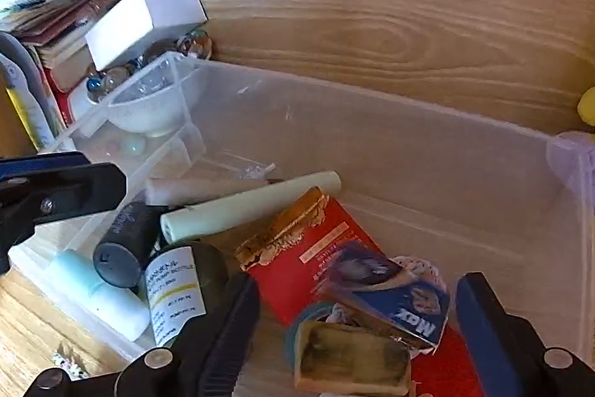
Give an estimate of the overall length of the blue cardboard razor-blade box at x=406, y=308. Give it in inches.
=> 1.9
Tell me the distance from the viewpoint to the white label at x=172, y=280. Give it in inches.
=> 5.9
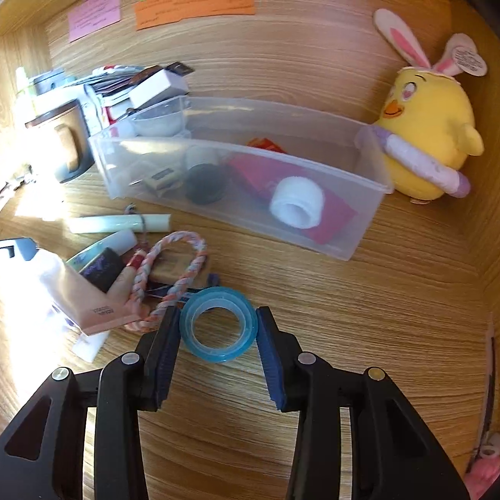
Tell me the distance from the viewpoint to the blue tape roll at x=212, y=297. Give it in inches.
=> 4.5
